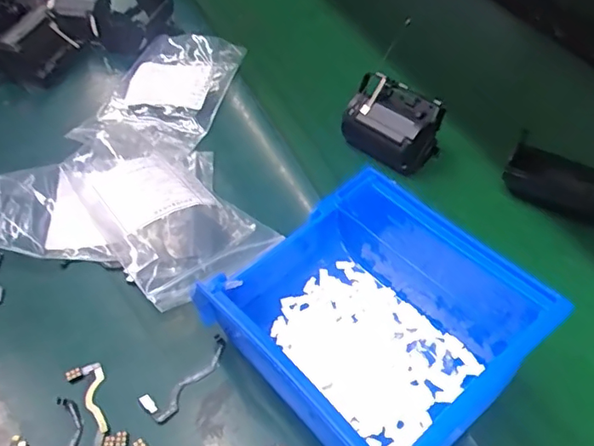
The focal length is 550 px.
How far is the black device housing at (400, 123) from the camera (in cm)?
41.2
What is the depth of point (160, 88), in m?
0.46
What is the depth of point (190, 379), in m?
0.29
